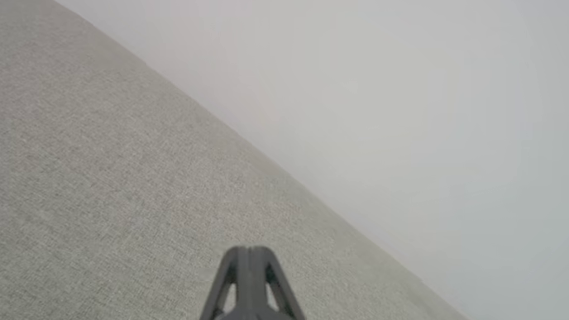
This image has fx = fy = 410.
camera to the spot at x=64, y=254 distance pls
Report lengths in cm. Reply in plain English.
I'd estimate 19.7 centimeters.

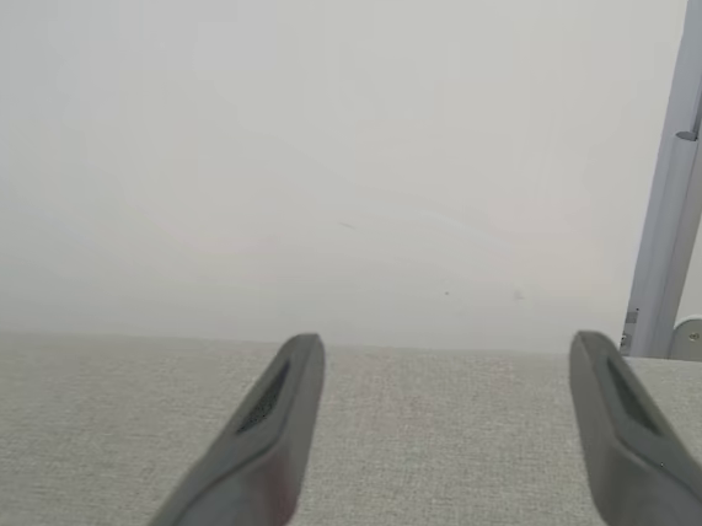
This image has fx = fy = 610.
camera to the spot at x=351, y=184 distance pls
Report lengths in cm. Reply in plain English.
I'd estimate 50.7 centimeters.

